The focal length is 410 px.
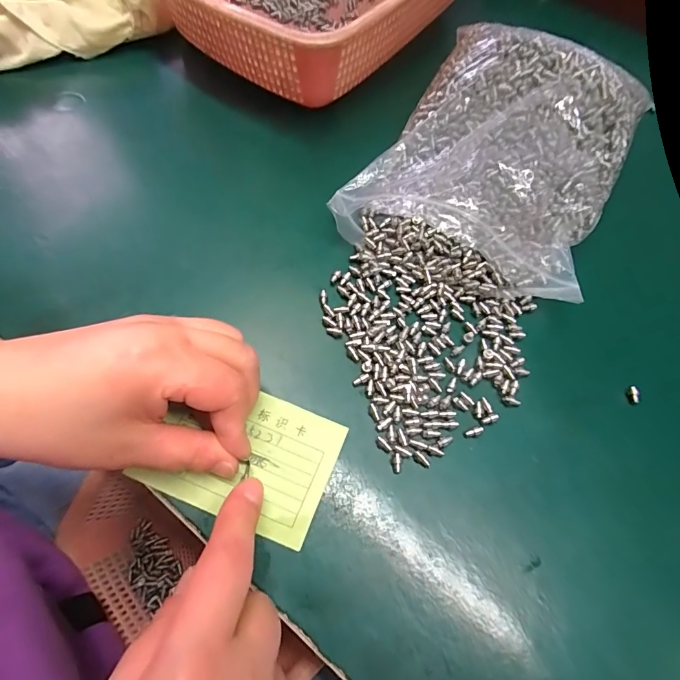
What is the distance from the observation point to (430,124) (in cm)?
30.1

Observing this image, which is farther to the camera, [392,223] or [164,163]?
[164,163]

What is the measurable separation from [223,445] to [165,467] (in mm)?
27

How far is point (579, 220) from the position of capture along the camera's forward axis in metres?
0.285

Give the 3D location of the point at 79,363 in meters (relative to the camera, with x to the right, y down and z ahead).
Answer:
(-0.103, 0.009, 0.162)

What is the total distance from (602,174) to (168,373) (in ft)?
1.009

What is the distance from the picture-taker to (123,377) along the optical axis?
16.3cm

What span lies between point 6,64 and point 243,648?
0.452 m

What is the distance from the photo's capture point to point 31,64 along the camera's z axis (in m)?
0.342

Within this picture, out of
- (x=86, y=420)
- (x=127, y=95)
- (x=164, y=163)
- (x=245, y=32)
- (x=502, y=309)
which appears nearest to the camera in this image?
(x=86, y=420)

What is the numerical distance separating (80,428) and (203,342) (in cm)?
5.8

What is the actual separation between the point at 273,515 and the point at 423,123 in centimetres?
28.1

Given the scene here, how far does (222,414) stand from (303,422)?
0.051 metres

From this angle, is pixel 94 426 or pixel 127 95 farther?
pixel 127 95

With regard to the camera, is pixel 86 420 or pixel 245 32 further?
pixel 245 32

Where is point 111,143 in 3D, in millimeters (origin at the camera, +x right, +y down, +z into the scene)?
(-212, -182, 380)

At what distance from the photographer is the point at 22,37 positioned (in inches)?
12.90

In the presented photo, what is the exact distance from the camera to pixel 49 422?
159 millimetres

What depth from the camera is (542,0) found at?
47.3 cm

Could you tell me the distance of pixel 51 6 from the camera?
335 millimetres

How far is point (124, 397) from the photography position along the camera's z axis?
16.4 cm

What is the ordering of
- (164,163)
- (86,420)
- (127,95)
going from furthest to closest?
1. (164,163)
2. (127,95)
3. (86,420)

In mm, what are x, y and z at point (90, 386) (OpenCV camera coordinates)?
(-97, 18, 160)
